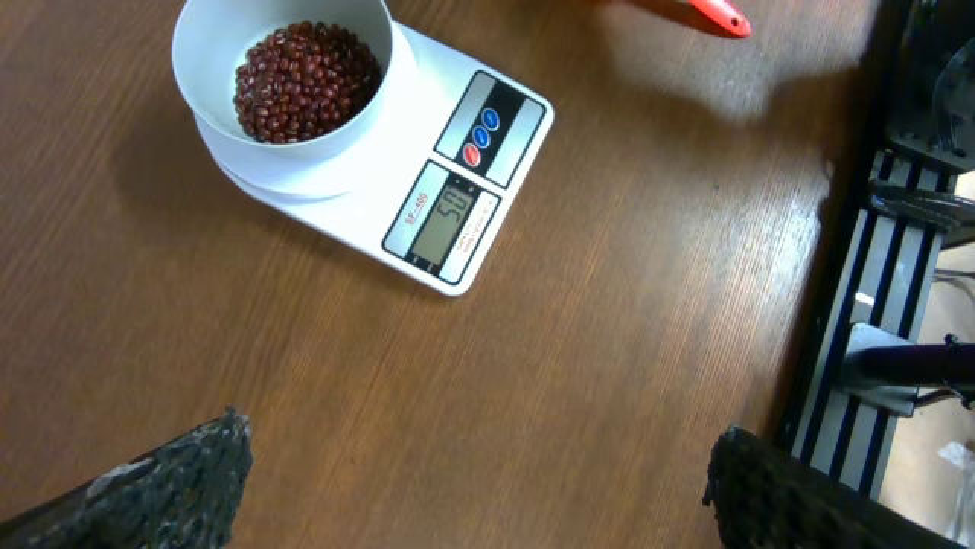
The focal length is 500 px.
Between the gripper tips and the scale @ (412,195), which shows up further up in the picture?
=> The scale @ (412,195)
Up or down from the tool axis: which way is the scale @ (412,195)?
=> Down
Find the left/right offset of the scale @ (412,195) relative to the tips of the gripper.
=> Left by 0.049 meters
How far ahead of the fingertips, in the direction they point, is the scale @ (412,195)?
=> 0.241 meters
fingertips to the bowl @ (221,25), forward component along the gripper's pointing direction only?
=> 0.253 meters
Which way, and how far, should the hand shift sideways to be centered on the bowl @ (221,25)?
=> Left by 0.157 meters
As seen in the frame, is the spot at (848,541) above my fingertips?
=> No
